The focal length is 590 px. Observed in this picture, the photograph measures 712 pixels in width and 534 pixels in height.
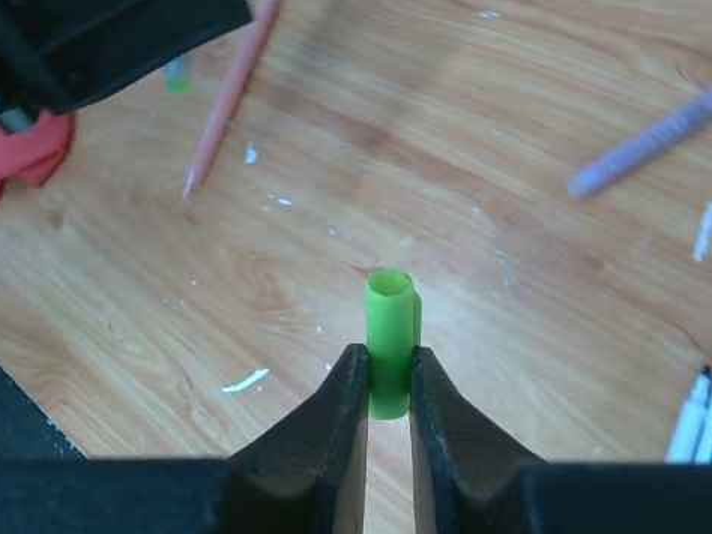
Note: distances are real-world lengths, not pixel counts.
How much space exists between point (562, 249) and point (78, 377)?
325 millimetres

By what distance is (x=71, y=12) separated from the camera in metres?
0.217

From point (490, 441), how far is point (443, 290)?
211 mm

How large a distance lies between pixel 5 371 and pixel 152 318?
14.6cm

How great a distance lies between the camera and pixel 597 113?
271 mm

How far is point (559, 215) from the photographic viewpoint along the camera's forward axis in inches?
10.71

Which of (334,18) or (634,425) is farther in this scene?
(334,18)

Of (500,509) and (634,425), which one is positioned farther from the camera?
(634,425)

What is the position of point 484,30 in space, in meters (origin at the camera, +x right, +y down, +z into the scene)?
(0.068, -0.124, 0.304)

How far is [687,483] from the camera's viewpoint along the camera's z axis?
32 millimetres

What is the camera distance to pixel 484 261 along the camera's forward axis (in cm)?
28.6

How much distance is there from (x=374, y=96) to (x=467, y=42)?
58 millimetres

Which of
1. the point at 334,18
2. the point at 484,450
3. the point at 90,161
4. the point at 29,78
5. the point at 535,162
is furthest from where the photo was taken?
the point at 90,161

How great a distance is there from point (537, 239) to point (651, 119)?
75mm

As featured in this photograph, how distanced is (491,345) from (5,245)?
0.384 metres

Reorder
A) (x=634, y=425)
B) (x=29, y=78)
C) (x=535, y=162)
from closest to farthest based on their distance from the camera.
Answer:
(x=29, y=78), (x=634, y=425), (x=535, y=162)

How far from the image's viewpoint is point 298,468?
0.245 feet

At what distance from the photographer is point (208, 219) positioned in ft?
1.220

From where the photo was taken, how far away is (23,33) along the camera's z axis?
0.686 ft

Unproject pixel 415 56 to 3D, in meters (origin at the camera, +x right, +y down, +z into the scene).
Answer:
(0.033, -0.116, 0.321)

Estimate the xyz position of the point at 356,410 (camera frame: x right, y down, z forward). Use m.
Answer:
(0.000, 0.025, 0.101)

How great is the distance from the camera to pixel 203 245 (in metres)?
0.370

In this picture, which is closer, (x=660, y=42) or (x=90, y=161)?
(x=660, y=42)
